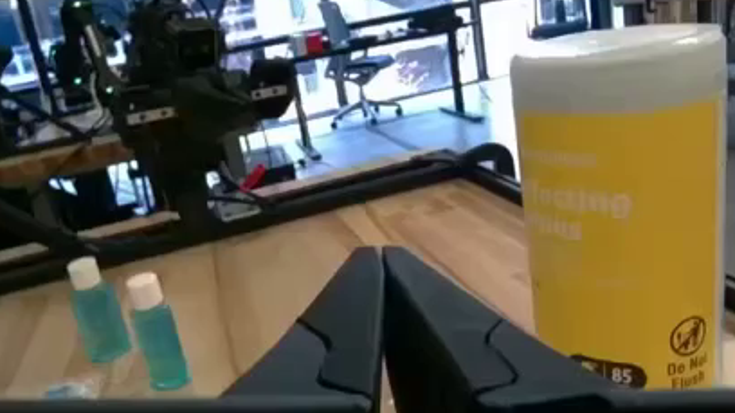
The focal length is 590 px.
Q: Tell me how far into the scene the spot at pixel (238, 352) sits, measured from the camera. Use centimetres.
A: 49.0 centimeters
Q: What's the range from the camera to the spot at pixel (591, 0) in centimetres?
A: 422.1 centimeters
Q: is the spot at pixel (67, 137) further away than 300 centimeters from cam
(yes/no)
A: no
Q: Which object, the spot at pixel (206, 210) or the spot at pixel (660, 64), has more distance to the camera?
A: the spot at pixel (206, 210)
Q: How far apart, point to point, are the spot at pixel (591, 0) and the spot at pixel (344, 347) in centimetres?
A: 469.5 centimeters
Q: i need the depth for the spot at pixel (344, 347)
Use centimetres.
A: 6.9 centimeters
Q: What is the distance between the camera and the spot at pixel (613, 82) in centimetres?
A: 28.4 centimeters
